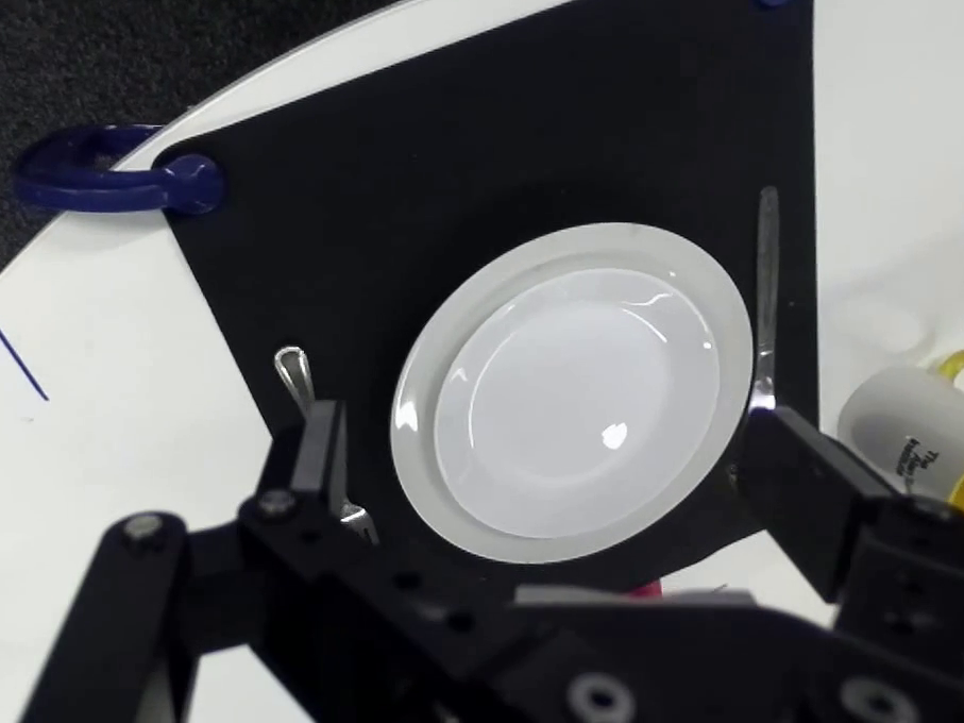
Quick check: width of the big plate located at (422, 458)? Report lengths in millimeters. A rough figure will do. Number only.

238

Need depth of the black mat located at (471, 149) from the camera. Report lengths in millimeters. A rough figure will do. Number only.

393

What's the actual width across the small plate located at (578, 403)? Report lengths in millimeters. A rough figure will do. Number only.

237

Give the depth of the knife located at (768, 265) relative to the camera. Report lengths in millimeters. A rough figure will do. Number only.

467

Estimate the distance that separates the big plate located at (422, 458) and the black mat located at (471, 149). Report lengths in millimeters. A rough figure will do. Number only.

186

